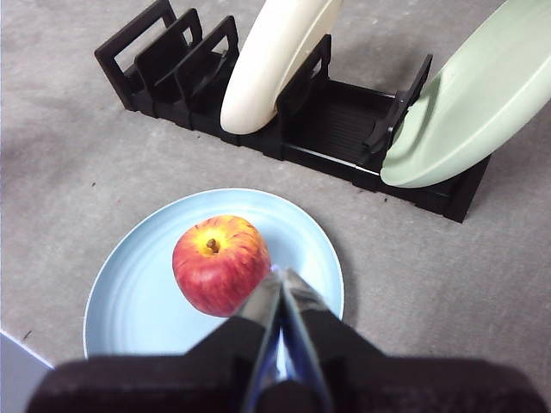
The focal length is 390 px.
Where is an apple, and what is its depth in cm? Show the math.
Location: (220, 257)
Opposite edges: (186, 299), (251, 223)
Apparent span = sqrt((251 - 186)**2 + (299 - 223)**2) = 100 px
True span ~ 6.7 cm
Distance from the camera = focal length * true span / apparent span = 390 * 6.7 / 100 = 26.1 cm
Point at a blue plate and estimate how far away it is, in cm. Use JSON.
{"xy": [139, 311], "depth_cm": 31.9}
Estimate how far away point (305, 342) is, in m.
0.087
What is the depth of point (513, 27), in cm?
30.6
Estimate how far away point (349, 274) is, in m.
0.320
